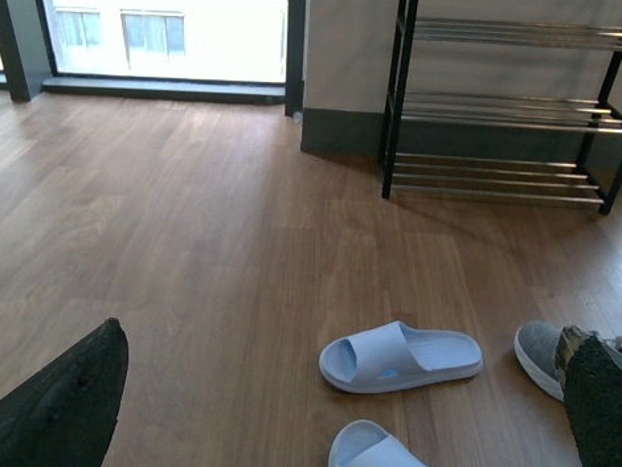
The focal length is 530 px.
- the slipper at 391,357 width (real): 8.9 centimetres
